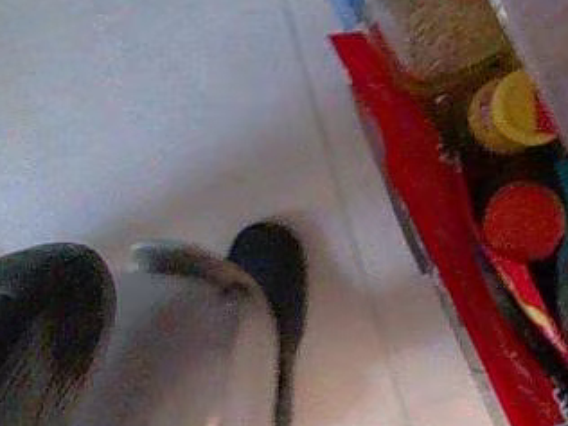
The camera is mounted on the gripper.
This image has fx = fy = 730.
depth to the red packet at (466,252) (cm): 31.6
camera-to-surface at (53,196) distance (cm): 65.6
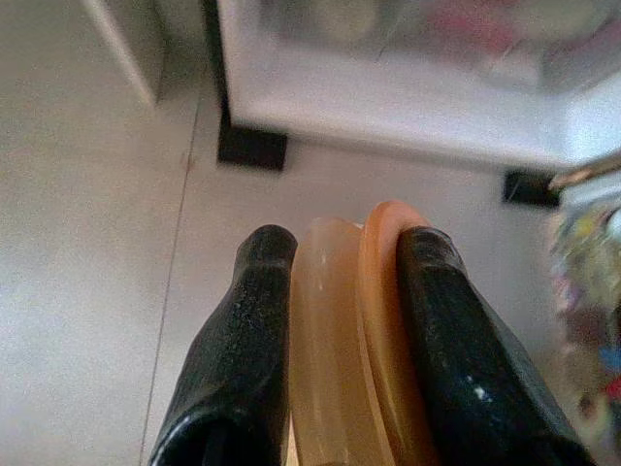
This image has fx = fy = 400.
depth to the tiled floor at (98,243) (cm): 63.1
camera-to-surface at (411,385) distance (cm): 6.6
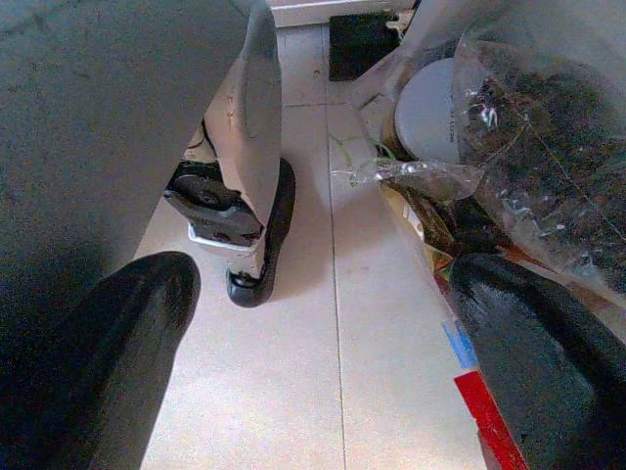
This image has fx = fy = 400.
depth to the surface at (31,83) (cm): 7.5
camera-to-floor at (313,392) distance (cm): 54.6
